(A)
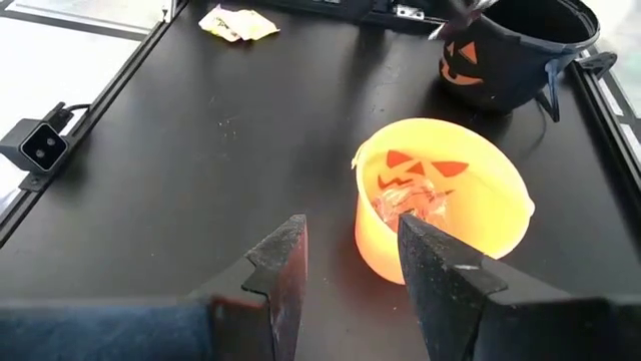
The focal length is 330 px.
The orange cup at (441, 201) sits 0.348 metres from the camera.
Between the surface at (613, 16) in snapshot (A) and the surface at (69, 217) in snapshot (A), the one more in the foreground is the surface at (69, 217) in snapshot (A).
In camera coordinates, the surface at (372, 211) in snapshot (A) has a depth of 0.264 metres.
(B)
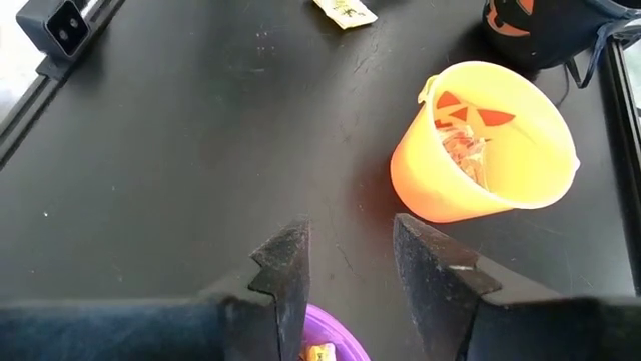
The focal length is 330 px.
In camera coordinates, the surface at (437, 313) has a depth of 0.077 metres.
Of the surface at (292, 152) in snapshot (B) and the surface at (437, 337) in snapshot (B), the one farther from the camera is the surface at (292, 152) in snapshot (B).
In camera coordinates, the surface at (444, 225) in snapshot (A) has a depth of 0.337 metres.
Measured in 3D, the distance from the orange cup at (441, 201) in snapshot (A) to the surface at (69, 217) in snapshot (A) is 0.399 metres.
